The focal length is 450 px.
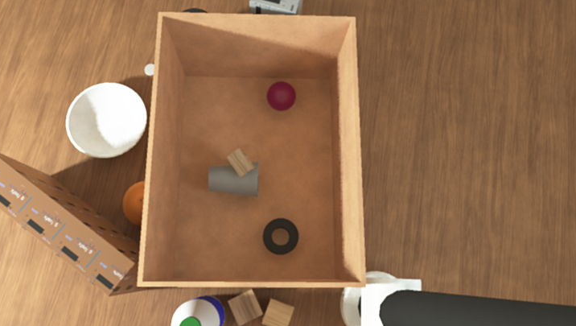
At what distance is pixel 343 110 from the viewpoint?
739 millimetres

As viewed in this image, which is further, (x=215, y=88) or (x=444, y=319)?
(x=215, y=88)

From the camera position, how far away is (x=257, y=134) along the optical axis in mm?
861

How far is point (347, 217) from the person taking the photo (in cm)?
69.9

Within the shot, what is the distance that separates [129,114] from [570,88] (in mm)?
887

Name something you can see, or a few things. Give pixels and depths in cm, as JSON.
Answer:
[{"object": "cup", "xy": [233, 181], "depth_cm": 77.7}, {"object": "bowl", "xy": [106, 120], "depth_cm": 84.8}, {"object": "cube", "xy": [245, 307], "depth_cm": 74.6}]

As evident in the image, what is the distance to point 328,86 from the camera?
0.893 meters

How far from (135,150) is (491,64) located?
734 mm

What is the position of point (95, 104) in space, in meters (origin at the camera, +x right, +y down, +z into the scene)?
(-0.369, -0.112, 0.846)

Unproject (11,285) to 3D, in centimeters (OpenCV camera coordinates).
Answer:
(-48.4, 21.4, 77.3)

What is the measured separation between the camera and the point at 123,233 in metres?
0.800

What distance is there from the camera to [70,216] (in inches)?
24.15

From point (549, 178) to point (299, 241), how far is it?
1.645ft

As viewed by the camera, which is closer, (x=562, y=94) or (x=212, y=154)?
(x=212, y=154)

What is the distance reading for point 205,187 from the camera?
0.831m

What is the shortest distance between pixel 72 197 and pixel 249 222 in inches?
12.24

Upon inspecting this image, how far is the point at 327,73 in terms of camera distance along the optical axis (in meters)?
0.871

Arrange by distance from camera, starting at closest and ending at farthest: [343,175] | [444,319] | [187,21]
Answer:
[444,319] → [187,21] → [343,175]
